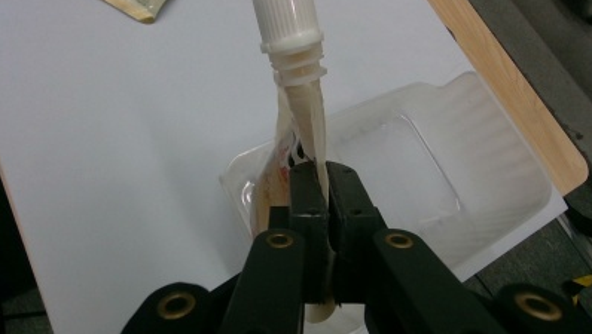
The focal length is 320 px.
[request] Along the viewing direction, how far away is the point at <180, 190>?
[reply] 28.5 cm
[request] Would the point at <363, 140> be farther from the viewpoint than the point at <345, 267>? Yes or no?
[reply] yes
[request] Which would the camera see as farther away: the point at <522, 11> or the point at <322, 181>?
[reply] the point at <522, 11>
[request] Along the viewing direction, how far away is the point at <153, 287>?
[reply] 25.8 cm
